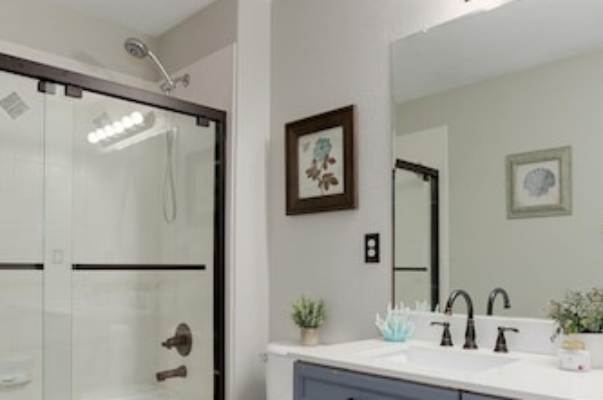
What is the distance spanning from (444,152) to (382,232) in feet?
1.39

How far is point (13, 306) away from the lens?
2506 mm

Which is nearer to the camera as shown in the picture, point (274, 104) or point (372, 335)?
point (372, 335)

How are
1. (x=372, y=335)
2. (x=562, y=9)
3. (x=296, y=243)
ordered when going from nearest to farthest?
(x=562, y=9) < (x=372, y=335) < (x=296, y=243)

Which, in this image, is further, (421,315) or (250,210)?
(250,210)

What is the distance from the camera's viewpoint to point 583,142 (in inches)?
68.7

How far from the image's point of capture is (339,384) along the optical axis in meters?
1.70

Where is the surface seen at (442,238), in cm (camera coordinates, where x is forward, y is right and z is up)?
(210, 57, -16)

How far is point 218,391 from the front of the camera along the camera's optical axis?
2.67 metres

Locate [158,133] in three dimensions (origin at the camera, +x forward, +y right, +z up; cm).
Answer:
(290, -73, 33)

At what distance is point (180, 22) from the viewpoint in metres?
3.32

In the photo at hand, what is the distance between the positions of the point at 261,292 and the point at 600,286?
1688 mm

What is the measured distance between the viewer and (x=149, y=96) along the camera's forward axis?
273 centimetres

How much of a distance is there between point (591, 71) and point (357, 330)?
1.36 m

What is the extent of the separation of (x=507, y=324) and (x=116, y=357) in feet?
6.35

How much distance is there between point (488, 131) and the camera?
2.01 m

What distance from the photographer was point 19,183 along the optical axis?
257cm

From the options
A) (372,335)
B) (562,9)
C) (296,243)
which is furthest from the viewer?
(296,243)

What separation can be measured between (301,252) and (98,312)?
1.06m

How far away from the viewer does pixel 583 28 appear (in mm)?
1797

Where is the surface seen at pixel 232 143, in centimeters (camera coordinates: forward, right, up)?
(284, -35, 27)

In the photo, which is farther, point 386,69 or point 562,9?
point 386,69

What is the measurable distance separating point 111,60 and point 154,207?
96 cm
